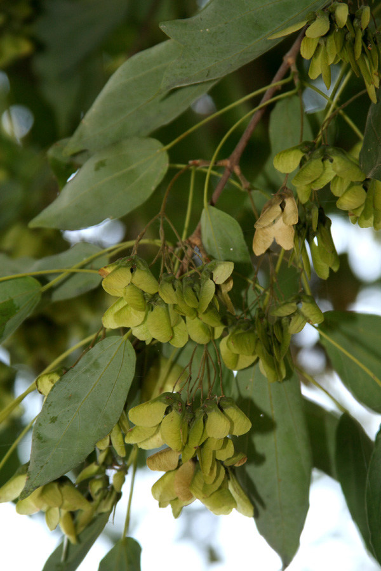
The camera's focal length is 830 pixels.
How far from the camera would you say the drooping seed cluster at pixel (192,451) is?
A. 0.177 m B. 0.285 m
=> B. 0.285 m
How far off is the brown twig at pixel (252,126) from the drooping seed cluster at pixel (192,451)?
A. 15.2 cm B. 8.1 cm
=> A. 15.2 cm
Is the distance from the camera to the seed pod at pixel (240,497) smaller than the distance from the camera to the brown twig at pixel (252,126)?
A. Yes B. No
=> A. Yes
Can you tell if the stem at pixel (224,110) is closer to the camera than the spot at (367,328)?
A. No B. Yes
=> B. Yes
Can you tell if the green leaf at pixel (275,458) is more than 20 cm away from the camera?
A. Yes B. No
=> A. Yes
